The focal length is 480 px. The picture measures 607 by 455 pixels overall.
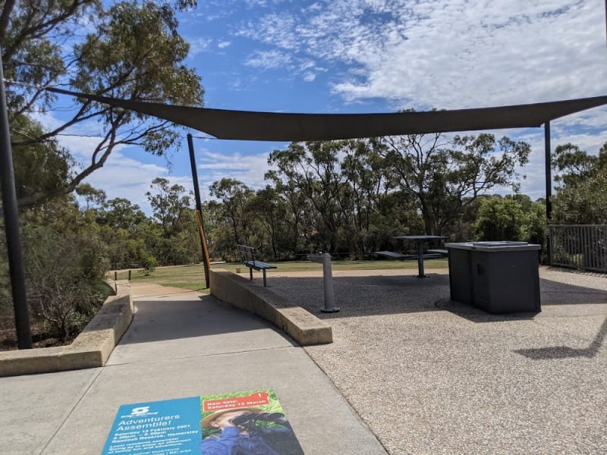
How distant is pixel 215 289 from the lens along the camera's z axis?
488 inches

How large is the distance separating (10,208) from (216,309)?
4760 mm

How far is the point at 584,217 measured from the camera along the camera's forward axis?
12.9 metres

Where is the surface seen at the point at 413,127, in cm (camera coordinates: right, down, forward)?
(260, -238, 1141)

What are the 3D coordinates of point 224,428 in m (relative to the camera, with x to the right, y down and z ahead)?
(-0.54, 1.38, 3.30)

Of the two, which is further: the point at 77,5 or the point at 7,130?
the point at 77,5

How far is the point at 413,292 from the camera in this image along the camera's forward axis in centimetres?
938

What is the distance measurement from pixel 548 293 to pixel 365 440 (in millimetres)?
6856

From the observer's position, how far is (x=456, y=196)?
2928 centimetres

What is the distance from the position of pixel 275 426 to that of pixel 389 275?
9.60 m

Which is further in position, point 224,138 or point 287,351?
point 224,138

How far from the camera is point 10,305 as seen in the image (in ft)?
24.9

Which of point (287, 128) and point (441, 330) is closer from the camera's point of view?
point (441, 330)

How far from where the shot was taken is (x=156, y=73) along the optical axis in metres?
13.1

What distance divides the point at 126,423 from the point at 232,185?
34759mm

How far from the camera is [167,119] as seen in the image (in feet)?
32.4

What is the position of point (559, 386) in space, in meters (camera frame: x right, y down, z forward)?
(2.09, 1.30, 3.93)

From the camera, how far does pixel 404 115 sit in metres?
10.5

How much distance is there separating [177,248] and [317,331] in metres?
35.0

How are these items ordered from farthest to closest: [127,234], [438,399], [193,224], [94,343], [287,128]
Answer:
[193,224] → [127,234] → [287,128] → [94,343] → [438,399]

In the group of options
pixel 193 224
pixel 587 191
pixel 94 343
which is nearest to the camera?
pixel 94 343

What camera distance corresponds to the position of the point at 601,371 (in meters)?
4.24

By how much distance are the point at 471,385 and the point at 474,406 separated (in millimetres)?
459
